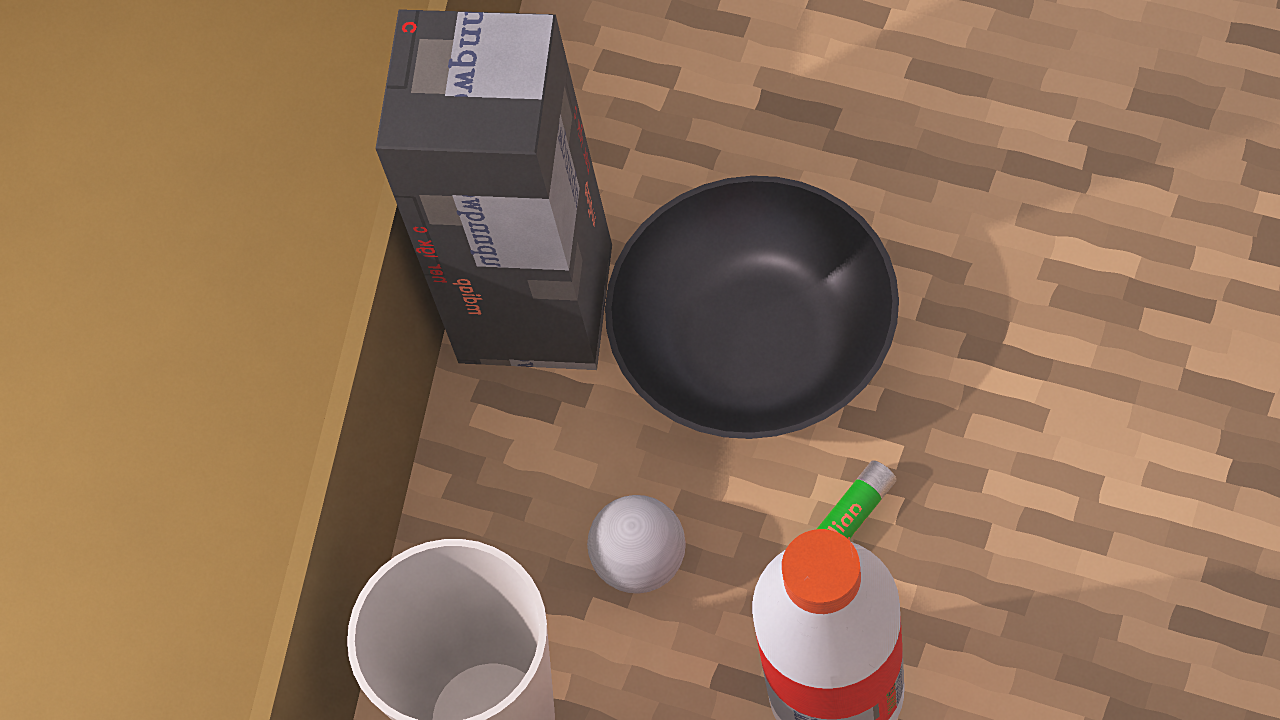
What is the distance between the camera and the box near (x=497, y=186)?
109 cm
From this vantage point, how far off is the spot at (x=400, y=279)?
117 cm
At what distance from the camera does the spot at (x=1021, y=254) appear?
125 cm
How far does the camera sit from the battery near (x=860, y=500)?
119 cm
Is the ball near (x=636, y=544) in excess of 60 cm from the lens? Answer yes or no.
yes
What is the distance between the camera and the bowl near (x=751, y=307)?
125 cm
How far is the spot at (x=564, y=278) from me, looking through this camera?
116 cm
